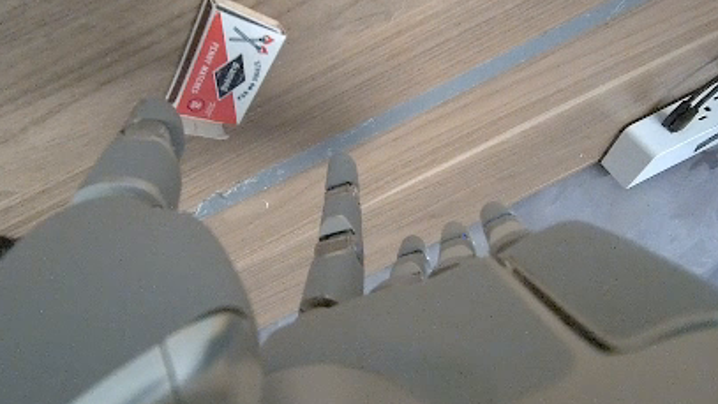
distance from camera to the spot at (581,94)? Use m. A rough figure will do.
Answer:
approximately 0.38 meters
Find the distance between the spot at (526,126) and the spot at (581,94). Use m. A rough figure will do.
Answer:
approximately 0.05 meters
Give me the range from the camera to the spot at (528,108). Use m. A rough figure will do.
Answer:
approximately 0.35 meters
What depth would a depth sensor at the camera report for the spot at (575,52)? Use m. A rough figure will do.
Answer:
approximately 0.32 meters
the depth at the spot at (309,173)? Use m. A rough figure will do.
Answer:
approximately 0.29 meters
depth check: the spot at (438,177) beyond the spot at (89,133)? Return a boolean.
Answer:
true
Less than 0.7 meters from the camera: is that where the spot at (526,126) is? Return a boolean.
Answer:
true
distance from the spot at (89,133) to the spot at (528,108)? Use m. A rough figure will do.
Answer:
approximately 0.33 meters
